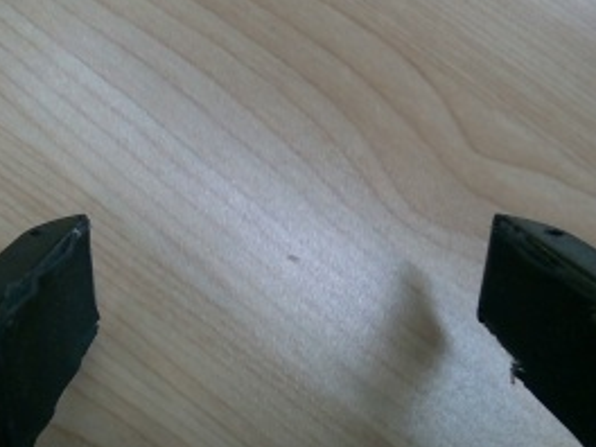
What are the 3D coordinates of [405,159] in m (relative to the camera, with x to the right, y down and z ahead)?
(0.027, -0.017, 0.130)

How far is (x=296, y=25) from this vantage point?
0.137 m

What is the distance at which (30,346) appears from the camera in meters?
0.066

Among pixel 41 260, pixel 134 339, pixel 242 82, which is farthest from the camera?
pixel 242 82

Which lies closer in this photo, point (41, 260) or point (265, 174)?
point (41, 260)

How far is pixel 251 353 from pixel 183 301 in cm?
1.9

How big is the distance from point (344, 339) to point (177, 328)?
0.125ft

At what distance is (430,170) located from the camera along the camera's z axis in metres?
0.131

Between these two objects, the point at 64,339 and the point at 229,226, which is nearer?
the point at 64,339

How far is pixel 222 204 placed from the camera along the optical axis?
0.390ft

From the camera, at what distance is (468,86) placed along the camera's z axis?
14.0 cm

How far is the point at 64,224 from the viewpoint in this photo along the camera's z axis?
0.082 metres

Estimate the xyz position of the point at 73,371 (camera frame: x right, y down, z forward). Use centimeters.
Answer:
(-3.8, 2.5, 8.0)

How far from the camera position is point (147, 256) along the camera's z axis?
0.112 meters

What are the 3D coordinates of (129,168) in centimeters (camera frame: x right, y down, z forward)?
(-4.2, -1.4, 11.8)

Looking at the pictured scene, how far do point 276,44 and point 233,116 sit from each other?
0.084 ft

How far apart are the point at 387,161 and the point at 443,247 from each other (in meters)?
0.026

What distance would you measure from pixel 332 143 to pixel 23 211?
0.078 metres

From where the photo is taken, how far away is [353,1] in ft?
0.468

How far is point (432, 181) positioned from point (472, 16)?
5.6 cm

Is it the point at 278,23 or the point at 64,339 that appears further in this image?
the point at 278,23

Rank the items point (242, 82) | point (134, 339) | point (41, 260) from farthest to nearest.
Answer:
point (242, 82) > point (134, 339) > point (41, 260)

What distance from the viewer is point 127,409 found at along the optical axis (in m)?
0.103
